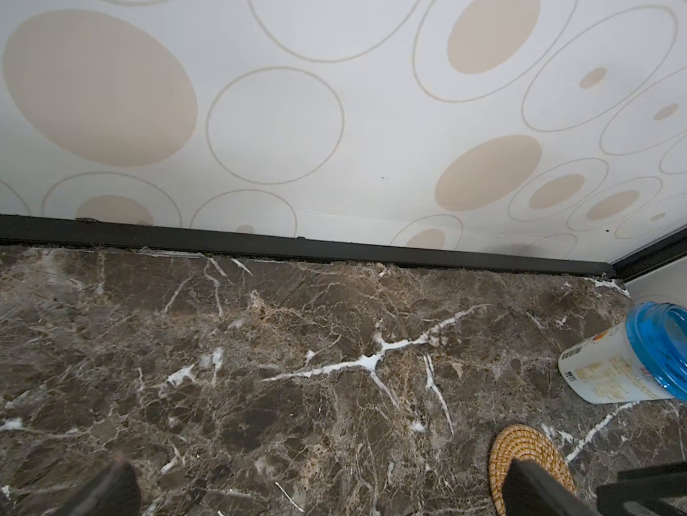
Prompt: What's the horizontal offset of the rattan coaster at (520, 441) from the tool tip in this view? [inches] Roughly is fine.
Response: right by 8 inches

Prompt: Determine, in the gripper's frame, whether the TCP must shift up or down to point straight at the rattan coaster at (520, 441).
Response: down

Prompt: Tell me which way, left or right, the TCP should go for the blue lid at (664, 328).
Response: right

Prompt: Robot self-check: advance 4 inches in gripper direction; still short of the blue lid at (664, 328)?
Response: yes

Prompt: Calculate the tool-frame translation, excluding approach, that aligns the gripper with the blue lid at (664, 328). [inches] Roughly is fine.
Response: right by 13 inches / down by 4 inches

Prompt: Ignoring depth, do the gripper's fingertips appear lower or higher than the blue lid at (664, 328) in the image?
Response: lower

